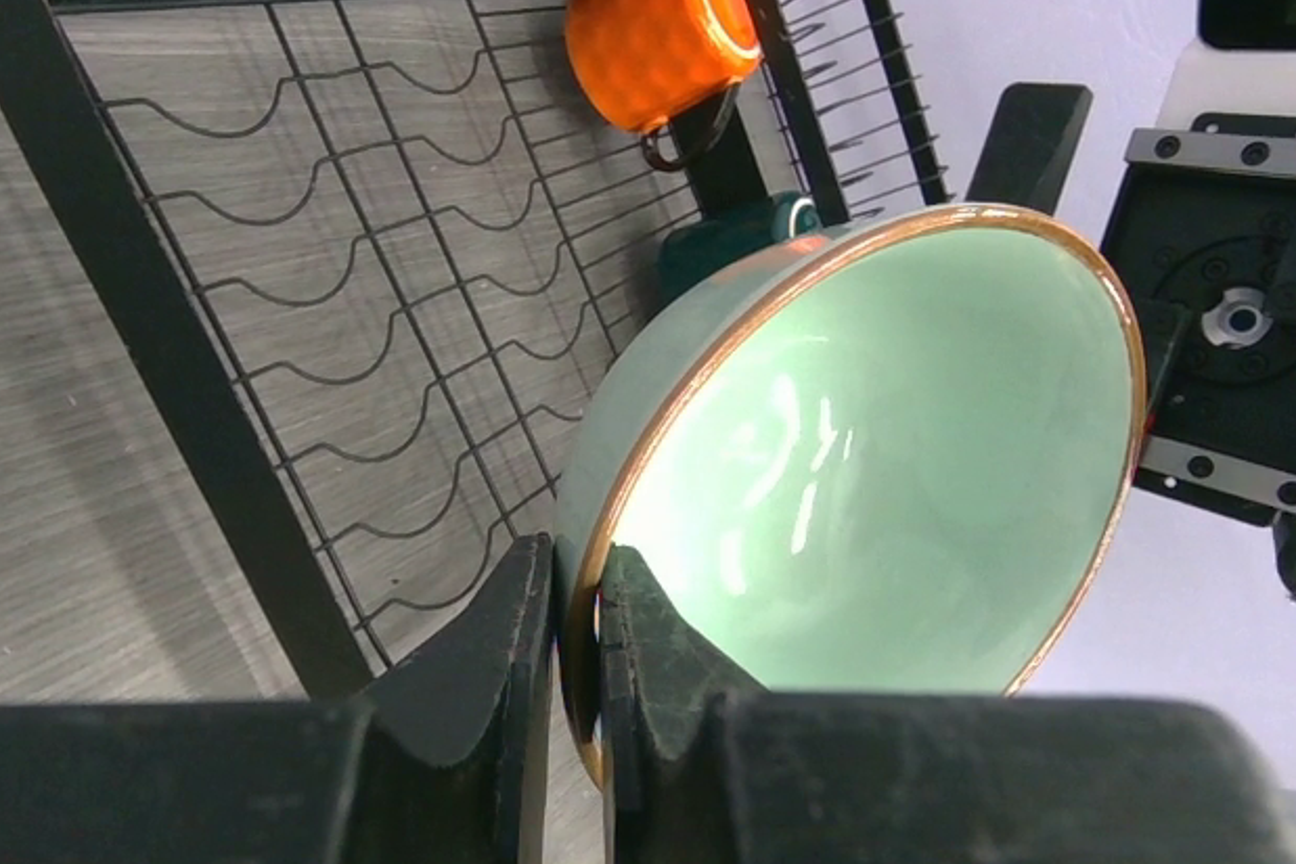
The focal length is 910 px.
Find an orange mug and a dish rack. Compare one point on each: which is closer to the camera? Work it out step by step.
Orange mug: at (662, 40), depth ≈ 48.6 cm
Dish rack: at (367, 220), depth ≈ 40.4 cm
Depths: 40.4 < 48.6
Closer: dish rack
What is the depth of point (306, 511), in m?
0.36
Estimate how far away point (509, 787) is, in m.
0.07
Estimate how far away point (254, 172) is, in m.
0.37
